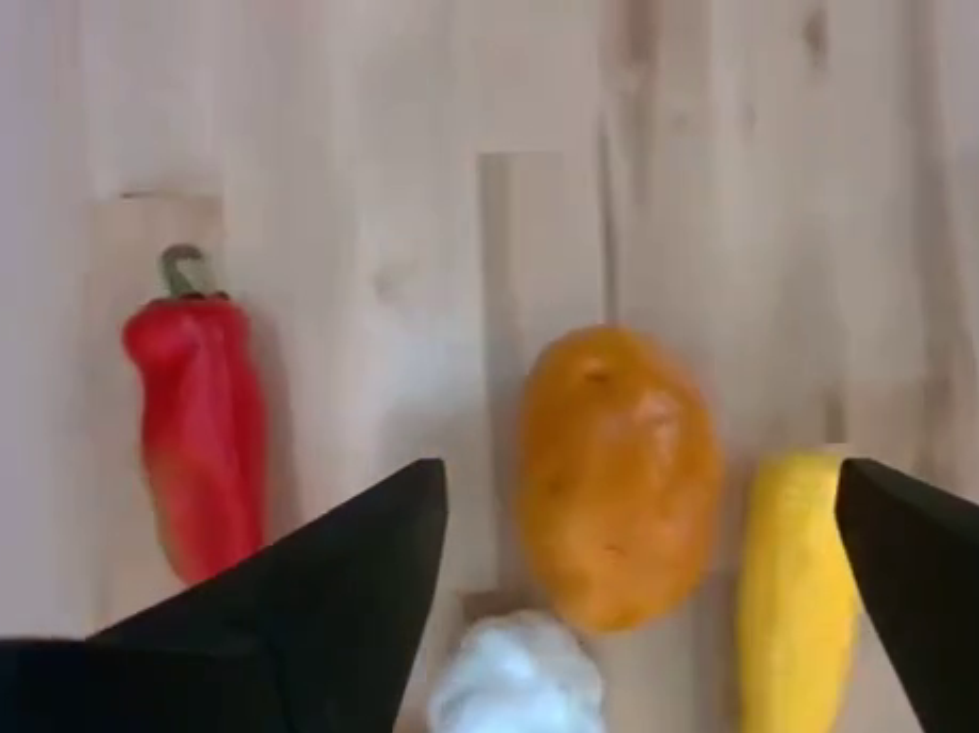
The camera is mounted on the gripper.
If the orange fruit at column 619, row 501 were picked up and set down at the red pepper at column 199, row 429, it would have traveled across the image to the left.
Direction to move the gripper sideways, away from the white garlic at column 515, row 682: right.
